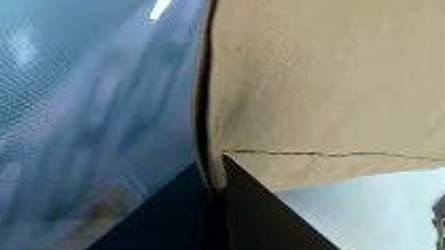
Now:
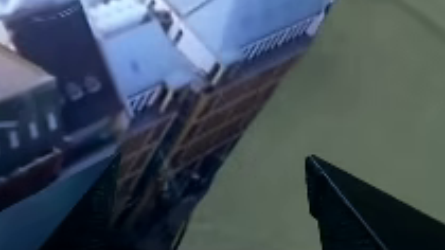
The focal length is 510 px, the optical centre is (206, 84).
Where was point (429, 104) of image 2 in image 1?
out of view
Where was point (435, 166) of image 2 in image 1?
out of view
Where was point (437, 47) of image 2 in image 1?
out of view
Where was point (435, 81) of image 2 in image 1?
out of view
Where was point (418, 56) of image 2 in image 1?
out of view
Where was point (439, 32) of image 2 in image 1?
out of view
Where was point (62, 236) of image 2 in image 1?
on the gripper
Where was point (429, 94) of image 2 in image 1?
out of view
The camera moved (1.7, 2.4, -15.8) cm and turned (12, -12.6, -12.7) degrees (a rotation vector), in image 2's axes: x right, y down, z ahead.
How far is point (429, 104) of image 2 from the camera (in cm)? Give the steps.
Match in image 1: out of view, so can't triangulate
Depth ≈ 36.2 cm
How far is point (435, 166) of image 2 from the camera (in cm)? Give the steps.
Match in image 1: out of view, so can't triangulate
Depth ≈ 38.9 cm
